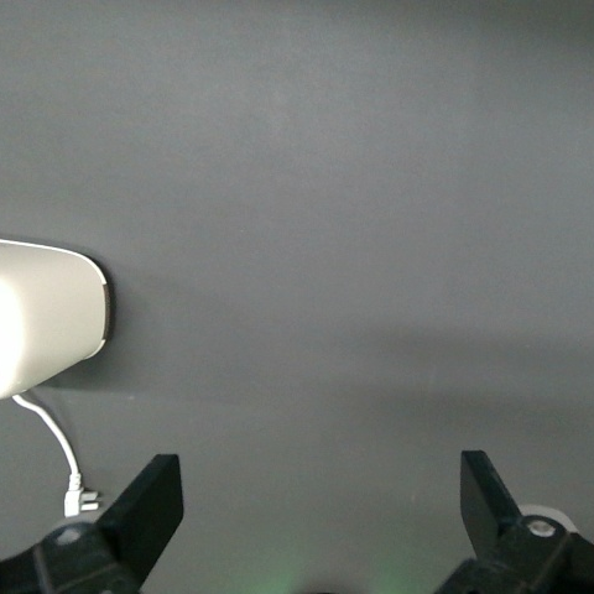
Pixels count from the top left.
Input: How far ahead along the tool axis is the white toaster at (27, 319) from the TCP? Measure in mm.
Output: 282 mm
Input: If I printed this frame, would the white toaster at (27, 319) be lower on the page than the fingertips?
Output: no
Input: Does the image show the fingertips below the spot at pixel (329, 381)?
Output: yes
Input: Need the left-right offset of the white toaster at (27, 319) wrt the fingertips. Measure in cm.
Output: left 29.4 cm
